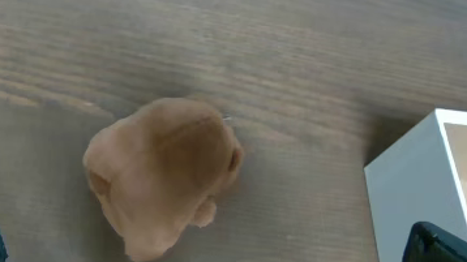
Find the true width of the plush toy. Tell me briefly.
=> I'd say 10 centimeters.
What's the range from the camera to the plush toy? Tell me briefly.
=> It's 26 centimeters away.
